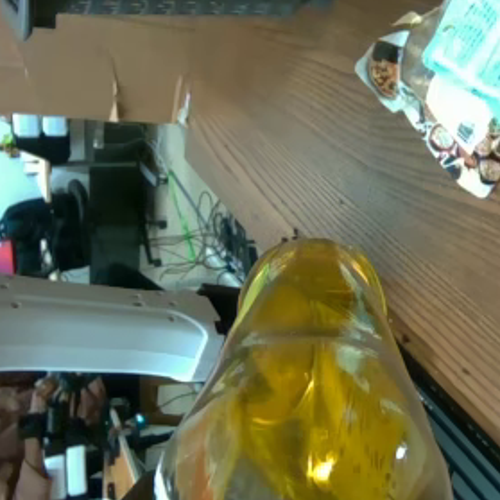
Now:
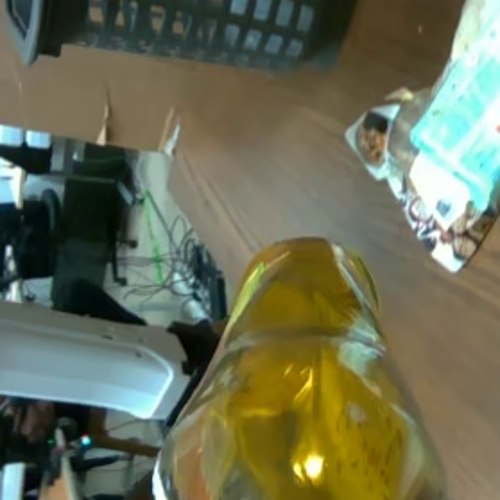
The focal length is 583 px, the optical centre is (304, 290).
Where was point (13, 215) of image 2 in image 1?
[43, 210]
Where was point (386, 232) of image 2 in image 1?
[408, 167]
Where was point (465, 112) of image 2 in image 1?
[478, 21]
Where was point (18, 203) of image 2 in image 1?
[47, 197]
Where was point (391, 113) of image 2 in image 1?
[401, 40]
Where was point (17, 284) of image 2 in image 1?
[55, 275]
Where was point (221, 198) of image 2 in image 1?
[239, 159]
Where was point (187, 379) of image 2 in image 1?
[220, 339]
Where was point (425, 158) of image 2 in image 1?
[440, 80]
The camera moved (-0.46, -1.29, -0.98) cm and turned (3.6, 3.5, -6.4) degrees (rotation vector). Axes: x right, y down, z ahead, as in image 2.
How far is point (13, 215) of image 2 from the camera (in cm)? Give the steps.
Same point in image 1: (43, 210)
Lens distortion: small
Corrected for the turn = (43, 210) rotated by (-3.6, -3.5, 6.4) degrees = (10, 214)
Shift in x = 10 - 13 = -3 px, too small to triangulate
Depth ~ 339.7 cm
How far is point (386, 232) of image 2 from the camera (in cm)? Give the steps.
Same point in image 1: (408, 167)
Lens distortion: small
Corrected for the turn = (408, 167) rotated by (-3.6, -3.5, 6.4) degrees = (382, 216)
Shift in y = 216 - 232 = -16 px
Pixels from centre = 216 - 290 = -74 px
Depth = (focal length * move down - pixels from centre * move ahead) / shift = (583 * (-1.29) - (-74) * (-0.98)) / (-16) = (-752.07 - 72.52) / (-16) = -824.59 / (-16) = 51.5 cm
